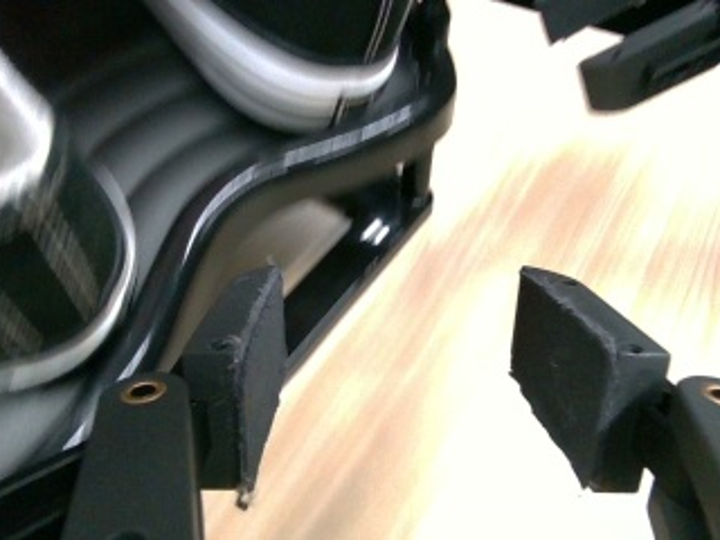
1. Where along the depth axis is the surface at (x=660, y=516), counting from the camera, in cm?
7 cm
2. what is distance of the surface at (x=208, y=410) to the camera
Answer in cm.
7 cm
3. what's the gap in depth from the surface at (x=212, y=349) to the surface at (x=106, y=82)
Answer in cm.
10 cm
4. the depth at the surface at (x=457, y=478), in cm?
22 cm
5. What's the as-the-crow-flies distance from the surface at (x=50, y=487) to the surface at (x=106, y=82), in cm?
15 cm
6. I'm trying to tell which is farther from the camera, the surface at (x=408, y=268) or the surface at (x=50, y=487).
the surface at (x=408, y=268)
